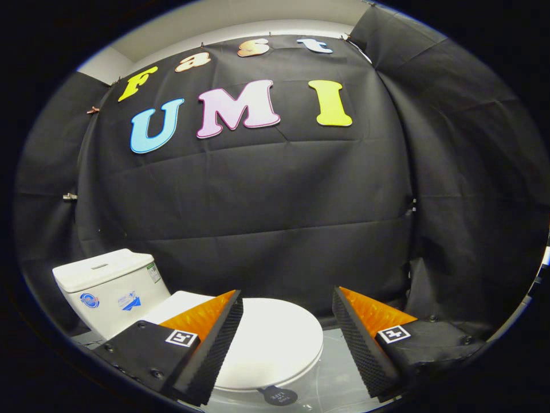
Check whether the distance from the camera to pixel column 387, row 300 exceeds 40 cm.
yep

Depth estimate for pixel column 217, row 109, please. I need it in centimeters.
It's 72.8 cm away.

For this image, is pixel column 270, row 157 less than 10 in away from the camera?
nope

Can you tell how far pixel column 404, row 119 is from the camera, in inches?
Roughly 25.6 in from the viewpoint.

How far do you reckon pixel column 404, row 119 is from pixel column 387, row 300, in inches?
It comes to 46.3 in.

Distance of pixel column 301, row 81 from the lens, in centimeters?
Its depth is about 71.2 cm.

